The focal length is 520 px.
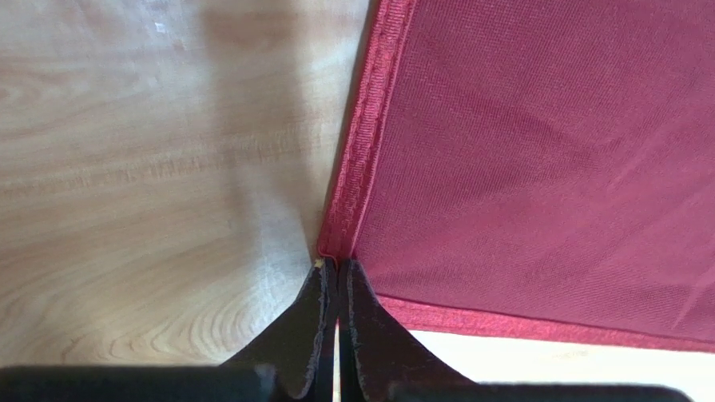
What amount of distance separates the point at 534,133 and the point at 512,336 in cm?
7.9

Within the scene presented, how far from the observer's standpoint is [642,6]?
11.9cm

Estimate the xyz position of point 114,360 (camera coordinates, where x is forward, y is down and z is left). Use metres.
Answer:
(0.164, 0.052, 0.079)

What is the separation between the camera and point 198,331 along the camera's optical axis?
0.161 m

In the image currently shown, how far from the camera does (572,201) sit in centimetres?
14.9

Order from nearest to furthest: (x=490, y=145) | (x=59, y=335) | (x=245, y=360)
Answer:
(x=245, y=360) → (x=490, y=145) → (x=59, y=335)

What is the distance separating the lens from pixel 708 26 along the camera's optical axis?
0.408 feet

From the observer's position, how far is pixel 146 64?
0.111 metres

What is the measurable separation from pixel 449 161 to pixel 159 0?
0.254ft

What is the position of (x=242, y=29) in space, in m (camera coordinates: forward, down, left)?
(0.109, -0.036, 0.024)

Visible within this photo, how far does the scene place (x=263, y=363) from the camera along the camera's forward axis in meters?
0.077

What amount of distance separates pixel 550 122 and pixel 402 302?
0.069 meters

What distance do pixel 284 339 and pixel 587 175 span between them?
0.325 ft

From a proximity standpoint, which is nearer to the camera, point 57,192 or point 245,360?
point 245,360

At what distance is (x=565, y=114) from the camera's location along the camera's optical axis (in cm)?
13.3

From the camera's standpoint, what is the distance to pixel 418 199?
0.462ft

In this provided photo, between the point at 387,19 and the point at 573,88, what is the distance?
0.050 meters

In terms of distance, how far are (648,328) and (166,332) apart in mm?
166

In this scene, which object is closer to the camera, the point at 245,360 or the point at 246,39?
the point at 245,360

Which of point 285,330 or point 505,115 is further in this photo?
point 505,115

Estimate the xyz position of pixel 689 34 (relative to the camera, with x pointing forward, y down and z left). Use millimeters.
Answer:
(125, -39, -79)

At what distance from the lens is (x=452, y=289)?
16.3cm

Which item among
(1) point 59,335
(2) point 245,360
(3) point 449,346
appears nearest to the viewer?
(2) point 245,360
